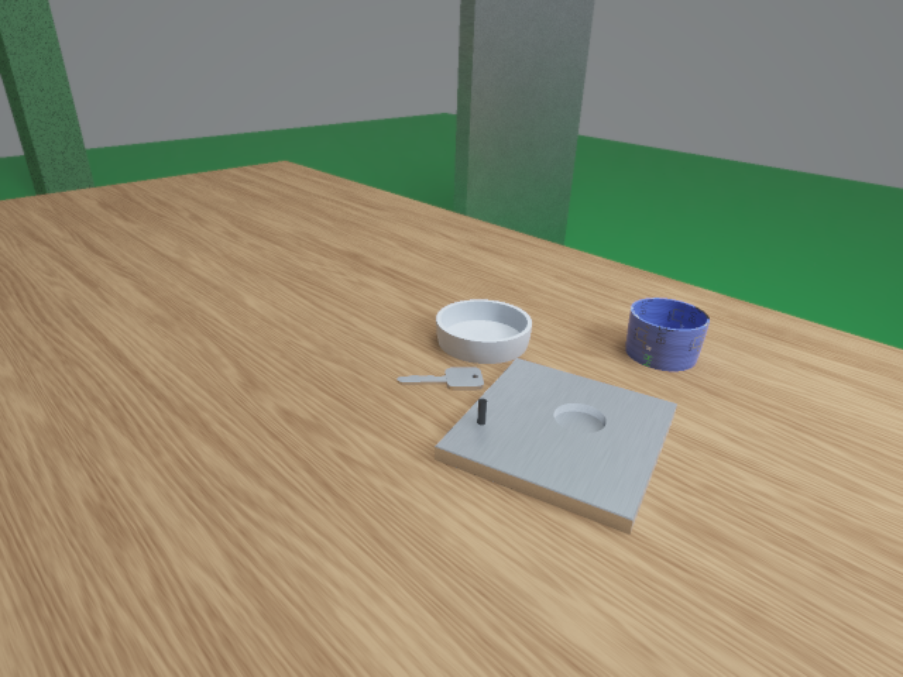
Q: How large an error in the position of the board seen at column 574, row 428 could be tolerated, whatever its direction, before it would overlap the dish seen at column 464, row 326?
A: 0.4 inches
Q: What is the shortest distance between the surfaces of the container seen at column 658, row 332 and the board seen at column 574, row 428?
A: 1.8 inches
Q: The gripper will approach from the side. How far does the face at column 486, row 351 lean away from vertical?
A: 5 deg
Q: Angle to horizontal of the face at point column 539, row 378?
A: 0 deg
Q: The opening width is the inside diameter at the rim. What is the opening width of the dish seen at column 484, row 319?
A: 2.3 inches
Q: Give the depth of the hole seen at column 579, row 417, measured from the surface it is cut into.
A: 0.2 inches
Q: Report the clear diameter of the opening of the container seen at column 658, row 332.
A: 1.8 inches
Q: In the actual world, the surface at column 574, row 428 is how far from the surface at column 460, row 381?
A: 2.9 inches
